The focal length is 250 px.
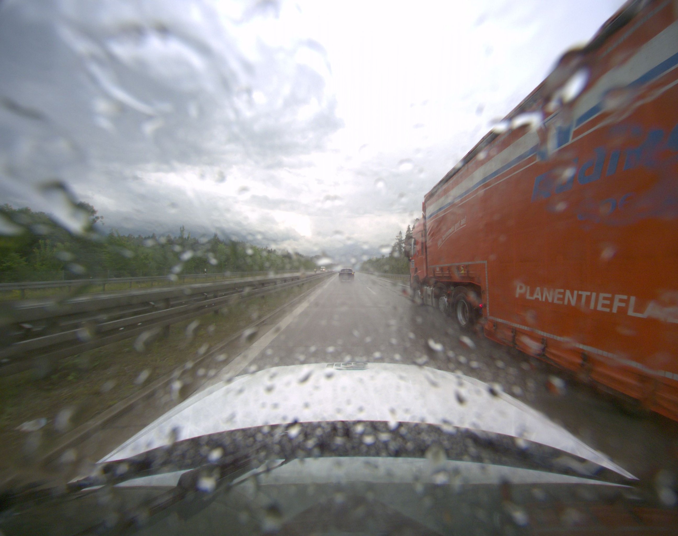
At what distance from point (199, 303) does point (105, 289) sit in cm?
1670

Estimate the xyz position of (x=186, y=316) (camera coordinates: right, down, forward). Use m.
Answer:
(-3.37, 1.06, 5.44)

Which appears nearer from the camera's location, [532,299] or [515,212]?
[532,299]

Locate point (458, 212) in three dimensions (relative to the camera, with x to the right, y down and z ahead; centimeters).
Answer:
(275, -128, 611)

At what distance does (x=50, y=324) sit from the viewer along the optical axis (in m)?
3.18

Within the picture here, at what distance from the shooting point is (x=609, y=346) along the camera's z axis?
8.88ft

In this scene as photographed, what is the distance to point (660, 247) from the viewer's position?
2.28 meters

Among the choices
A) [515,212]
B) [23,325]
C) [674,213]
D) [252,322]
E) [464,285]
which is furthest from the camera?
[252,322]

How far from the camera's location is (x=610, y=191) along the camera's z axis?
2.69 metres

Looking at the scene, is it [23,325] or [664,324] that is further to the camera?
[23,325]

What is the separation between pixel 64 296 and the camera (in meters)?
13.6

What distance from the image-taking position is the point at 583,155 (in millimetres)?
2965

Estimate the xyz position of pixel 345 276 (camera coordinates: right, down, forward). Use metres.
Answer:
(0.14, 1.02, 26.77)

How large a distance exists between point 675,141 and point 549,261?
1.63 m

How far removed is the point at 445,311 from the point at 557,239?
161 inches

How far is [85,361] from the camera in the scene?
3.70 metres

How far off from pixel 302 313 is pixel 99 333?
221 inches

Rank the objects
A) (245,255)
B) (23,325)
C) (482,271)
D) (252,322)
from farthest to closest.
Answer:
1. (245,255)
2. (252,322)
3. (482,271)
4. (23,325)

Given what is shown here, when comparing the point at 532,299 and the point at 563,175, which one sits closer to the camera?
the point at 563,175

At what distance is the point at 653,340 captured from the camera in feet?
7.69

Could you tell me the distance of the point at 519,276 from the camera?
401 centimetres

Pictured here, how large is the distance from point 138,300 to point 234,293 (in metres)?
4.65

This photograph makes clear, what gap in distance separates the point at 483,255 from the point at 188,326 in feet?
22.1
